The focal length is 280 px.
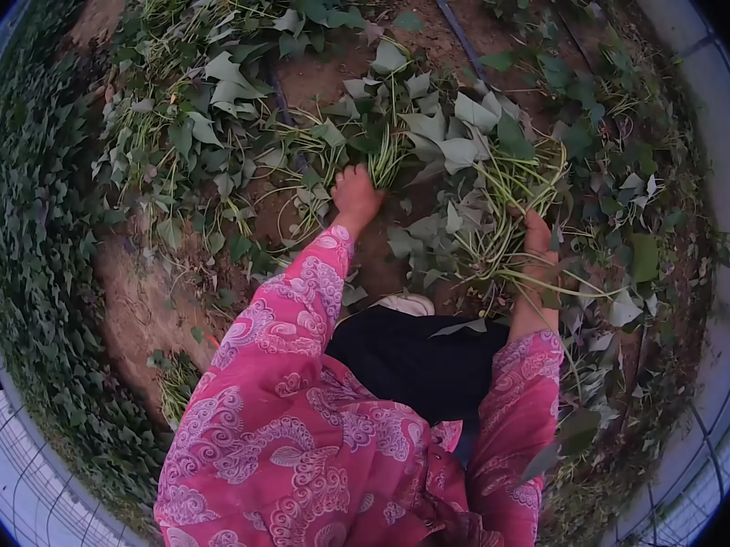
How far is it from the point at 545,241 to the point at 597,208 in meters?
0.347

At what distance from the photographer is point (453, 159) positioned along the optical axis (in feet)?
1.090

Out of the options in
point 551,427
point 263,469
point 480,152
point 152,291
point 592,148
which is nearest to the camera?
point 263,469

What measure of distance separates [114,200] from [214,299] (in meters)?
0.568

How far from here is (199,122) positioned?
429 mm

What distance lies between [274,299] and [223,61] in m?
0.494

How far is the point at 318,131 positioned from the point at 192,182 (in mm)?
312

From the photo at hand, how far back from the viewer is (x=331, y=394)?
0.346 meters

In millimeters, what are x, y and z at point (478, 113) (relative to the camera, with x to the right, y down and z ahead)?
(172, -238, 343)

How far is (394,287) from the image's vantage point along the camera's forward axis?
626 mm

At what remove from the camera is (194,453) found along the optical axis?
0.117m

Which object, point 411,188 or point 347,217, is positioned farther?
point 411,188

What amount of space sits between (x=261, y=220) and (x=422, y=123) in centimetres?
40.2

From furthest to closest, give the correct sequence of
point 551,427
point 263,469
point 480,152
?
point 480,152 → point 551,427 → point 263,469

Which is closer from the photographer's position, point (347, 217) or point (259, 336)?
point (259, 336)

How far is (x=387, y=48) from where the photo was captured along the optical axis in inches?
16.48

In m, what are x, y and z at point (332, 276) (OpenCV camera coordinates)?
(-0.042, 0.004, 0.364)

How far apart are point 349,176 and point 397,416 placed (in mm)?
403

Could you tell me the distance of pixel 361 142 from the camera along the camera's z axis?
50.1 centimetres

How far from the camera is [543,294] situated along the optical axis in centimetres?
27.7

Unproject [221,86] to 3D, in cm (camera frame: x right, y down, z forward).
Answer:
(-27.5, -36.6, 40.2)

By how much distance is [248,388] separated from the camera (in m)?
0.169

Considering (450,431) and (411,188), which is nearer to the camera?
(450,431)
